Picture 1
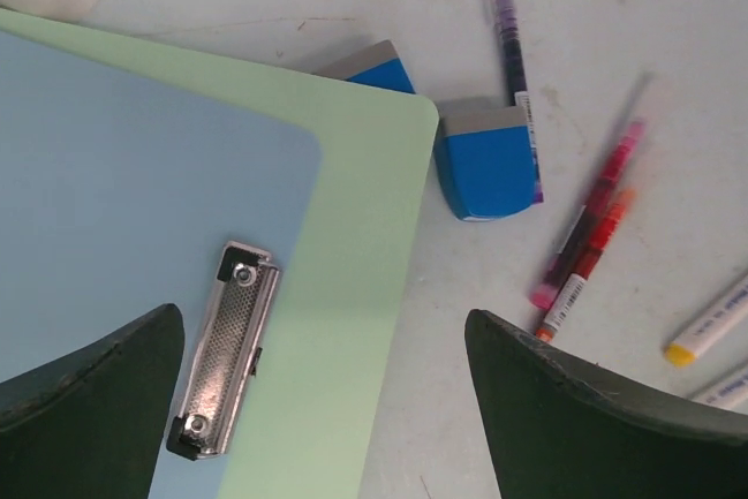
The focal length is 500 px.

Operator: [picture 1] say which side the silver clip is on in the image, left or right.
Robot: left
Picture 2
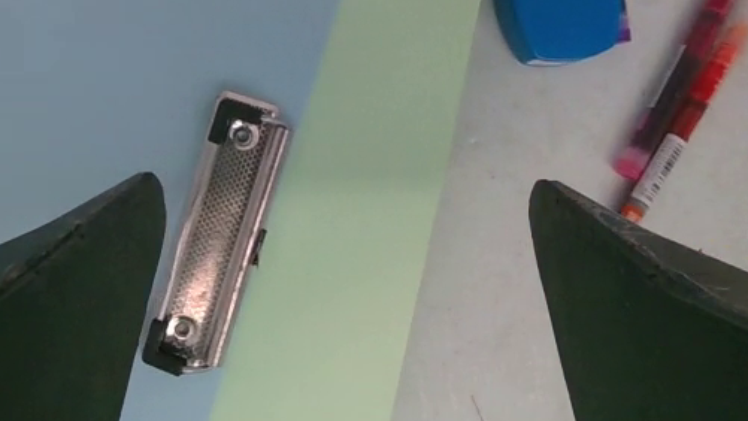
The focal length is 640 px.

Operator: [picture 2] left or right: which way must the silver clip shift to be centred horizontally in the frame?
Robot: right
